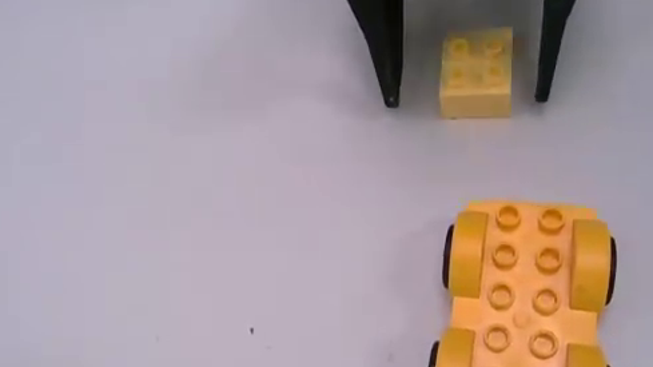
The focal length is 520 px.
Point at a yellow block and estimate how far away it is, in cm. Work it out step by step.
Position in the image: (476, 90)
Endpoints: (476, 32), (476, 116)
Span in the image = 116 - 32 = 84 px
True span ≈ 4.0 cm
Depth = focal length × true span / span in the image = 520 × 4.0 / 84 = 24.8 cm
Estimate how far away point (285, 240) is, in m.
0.247
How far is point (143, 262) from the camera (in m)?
0.263
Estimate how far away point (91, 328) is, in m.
0.256
